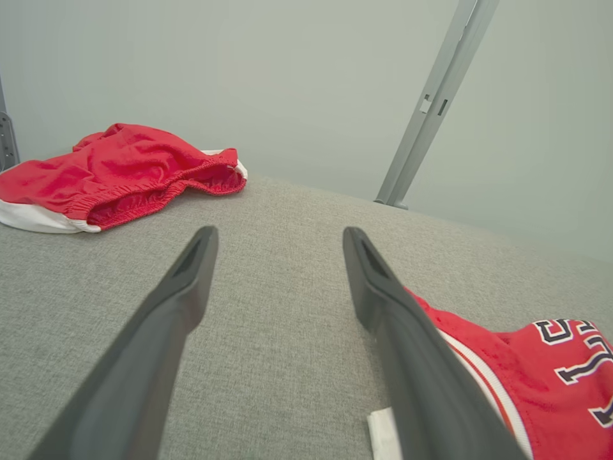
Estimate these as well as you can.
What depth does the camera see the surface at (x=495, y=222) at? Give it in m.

It's about 0.767 m away.

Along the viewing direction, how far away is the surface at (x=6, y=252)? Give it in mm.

Approximately 211 mm.

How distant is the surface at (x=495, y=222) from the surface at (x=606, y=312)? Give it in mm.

I get 421 mm.

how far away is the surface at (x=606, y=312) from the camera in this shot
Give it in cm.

Approximately 37.4 cm.

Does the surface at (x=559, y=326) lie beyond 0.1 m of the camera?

yes

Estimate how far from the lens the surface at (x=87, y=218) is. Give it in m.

Somewhere near 0.249 m.

